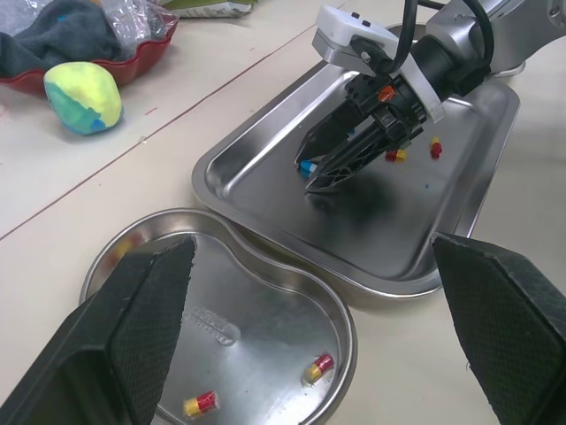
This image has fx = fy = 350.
[request] what depth is the spot at 337,367 at
[reply] The camera is 19.2 centimetres from the spot at 337,367.
[request] Camera-wise, the spot at 371,89 or the spot at 499,252, which is closer?
[reply] The closer one is the spot at 499,252.
[request] the spot at 196,177 further than 50 centimetres from cam
(Y/N)
[reply] N
